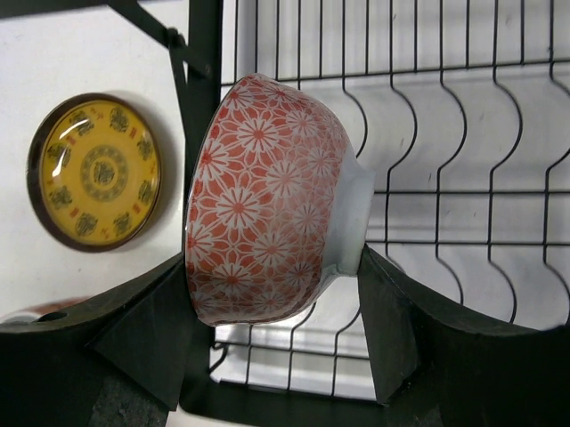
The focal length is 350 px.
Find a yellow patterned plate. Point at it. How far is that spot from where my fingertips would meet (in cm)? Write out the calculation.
Where the fingertips would meet: at (279, 255), depth ≈ 14.9 cm
Yellow patterned plate: at (93, 160), depth ≈ 34.3 cm
Forward = object depth − fingertip depth = 34.3 − 14.9 = 19.4 cm
Right of the fingertips ≈ -19.0 cm
Down from the fingertips ≈ -6.9 cm
Total distance = √(forward² + right² + down²) = √(19.4² + (-19.0)² + (-6.9)²) = 28.0 cm
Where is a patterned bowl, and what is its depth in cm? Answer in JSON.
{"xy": [281, 191], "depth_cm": 11.2}
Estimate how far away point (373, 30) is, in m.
0.285
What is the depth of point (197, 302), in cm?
12.1
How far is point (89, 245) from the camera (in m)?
0.337
